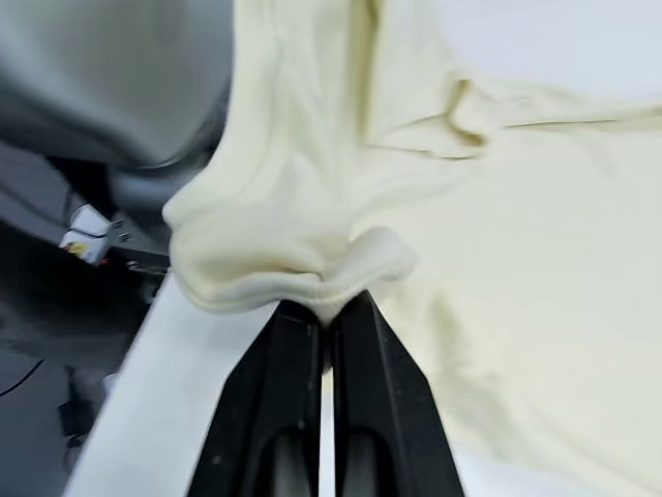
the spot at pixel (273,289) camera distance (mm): 75
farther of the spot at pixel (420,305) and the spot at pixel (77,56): spot at pixel (420,305)
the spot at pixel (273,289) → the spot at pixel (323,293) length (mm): 12
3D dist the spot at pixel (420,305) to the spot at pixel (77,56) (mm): 187
